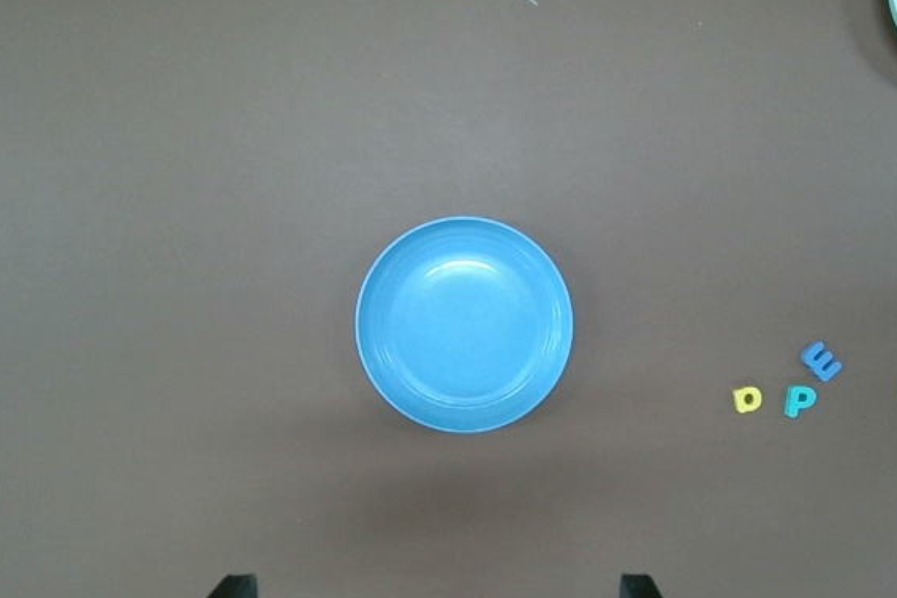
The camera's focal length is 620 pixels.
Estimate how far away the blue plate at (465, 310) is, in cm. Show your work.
Actual span ≈ 19.5 cm
Edge pixels: (356, 324), (571, 324)
Apparent span = 571 − 356 = 215 px
Distance from the camera = focal length × actual span ÷ apparent span = 620 × 19.5 ÷ 215 = 56.2 cm
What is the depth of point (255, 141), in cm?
54.9
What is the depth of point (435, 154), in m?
0.56
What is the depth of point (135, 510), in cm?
59.8
